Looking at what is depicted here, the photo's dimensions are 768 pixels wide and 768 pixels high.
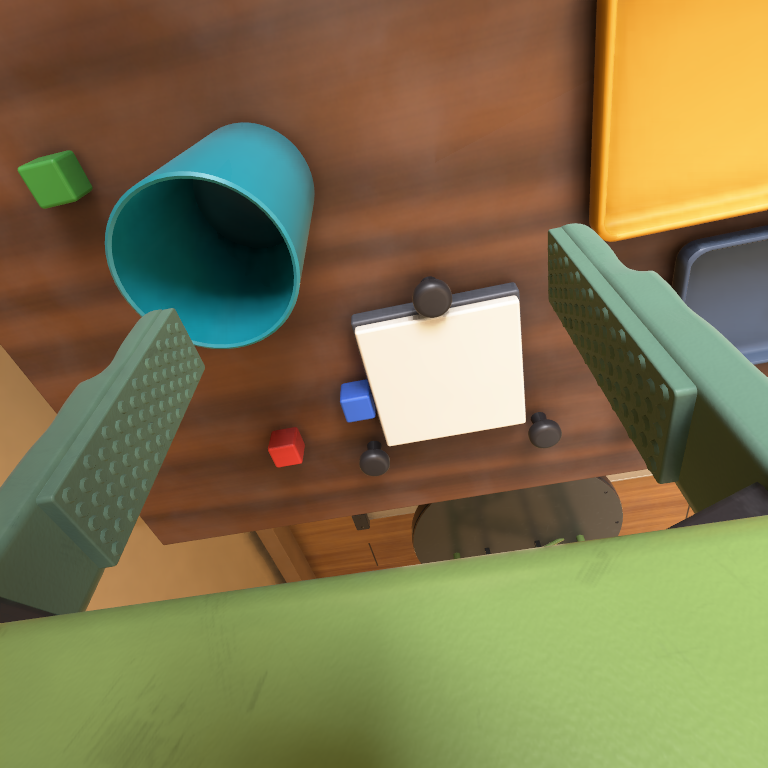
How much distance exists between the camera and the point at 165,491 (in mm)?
401

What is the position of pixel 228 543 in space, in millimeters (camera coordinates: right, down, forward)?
(-407, 418, 1315)

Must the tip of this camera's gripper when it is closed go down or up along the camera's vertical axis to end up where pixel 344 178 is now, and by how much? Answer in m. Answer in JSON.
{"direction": "up", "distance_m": 0.083}

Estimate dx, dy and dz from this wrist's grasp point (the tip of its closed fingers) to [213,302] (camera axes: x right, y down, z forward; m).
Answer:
(-0.069, -0.013, 0.078)

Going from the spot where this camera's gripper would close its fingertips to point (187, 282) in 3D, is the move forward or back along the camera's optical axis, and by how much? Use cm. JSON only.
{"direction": "forward", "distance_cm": 7.8}

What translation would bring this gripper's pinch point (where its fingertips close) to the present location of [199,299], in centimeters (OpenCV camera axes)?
(-7.5, -1.4, 7.6)

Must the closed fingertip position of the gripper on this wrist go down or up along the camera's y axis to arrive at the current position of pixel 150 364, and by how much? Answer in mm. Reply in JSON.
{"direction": "down", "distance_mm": 18}

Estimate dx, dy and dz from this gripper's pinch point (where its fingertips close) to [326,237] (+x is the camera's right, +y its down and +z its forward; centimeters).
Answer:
(-2.6, -5.8, 13.3)

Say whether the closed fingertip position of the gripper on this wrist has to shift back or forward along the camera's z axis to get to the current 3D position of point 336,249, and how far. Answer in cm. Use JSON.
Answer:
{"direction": "forward", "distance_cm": 13.8}

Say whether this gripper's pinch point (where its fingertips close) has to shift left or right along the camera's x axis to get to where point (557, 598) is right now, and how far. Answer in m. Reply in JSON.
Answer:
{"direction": "right", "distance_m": 0.021}

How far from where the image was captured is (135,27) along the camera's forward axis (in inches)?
8.60

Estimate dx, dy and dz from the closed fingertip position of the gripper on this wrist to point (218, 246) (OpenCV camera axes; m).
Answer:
(-0.079, -0.048, 0.113)

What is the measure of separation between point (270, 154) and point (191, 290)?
0.220 feet

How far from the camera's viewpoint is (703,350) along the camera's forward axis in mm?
82

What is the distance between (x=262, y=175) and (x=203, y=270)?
0.226 ft

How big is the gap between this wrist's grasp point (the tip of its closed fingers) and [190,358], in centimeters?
5.3

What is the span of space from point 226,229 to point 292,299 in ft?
0.337

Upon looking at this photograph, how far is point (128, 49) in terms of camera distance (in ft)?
0.732

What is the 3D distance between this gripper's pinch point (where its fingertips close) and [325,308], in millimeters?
164

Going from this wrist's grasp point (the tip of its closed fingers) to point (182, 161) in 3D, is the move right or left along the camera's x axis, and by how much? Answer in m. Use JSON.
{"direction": "left", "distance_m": 0.063}
